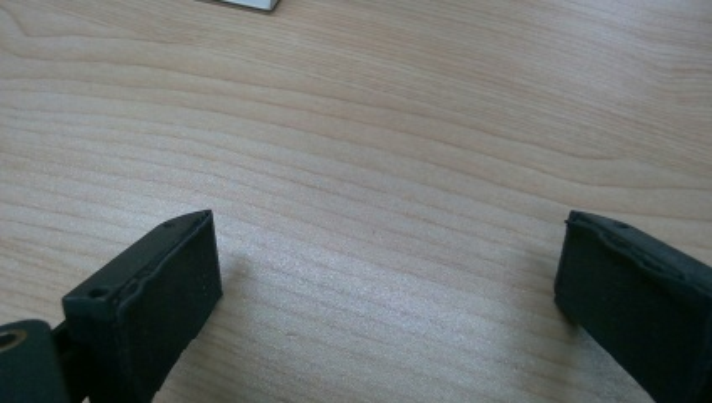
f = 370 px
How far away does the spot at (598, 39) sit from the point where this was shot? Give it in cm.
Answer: ~14.0 cm.
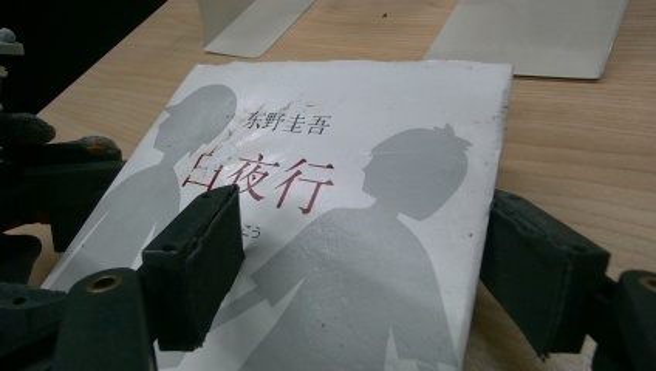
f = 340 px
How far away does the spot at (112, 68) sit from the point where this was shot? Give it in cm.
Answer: ~40.6 cm.
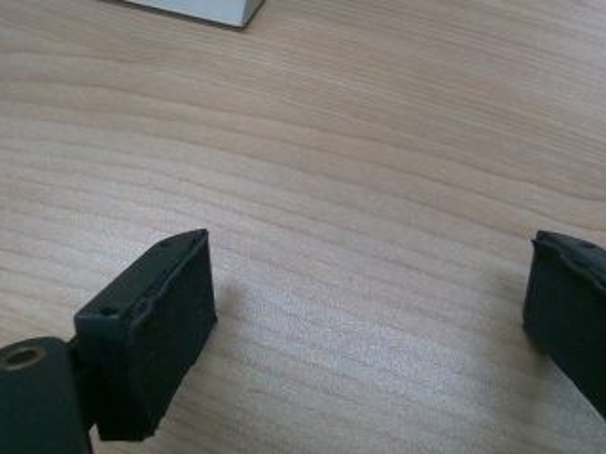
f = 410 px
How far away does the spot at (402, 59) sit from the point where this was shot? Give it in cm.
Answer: ~14.1 cm.
